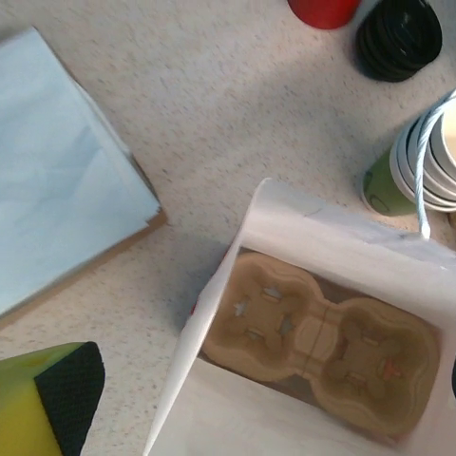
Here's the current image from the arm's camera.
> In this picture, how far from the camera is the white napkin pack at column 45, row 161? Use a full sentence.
The camera is separated from the white napkin pack at column 45, row 161 by 31.4 centimeters.
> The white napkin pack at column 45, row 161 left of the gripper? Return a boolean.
true
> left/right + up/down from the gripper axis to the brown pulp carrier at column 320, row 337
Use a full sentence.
It's 3.9 centimeters to the right and 17.0 centimeters down in the gripper's frame.
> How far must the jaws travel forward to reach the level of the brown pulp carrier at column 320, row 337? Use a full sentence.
Ignoring sideways offset, the brown pulp carrier at column 320, row 337 is ahead of the fingertips along the gripper's pointing direction by 18.8 centimeters.
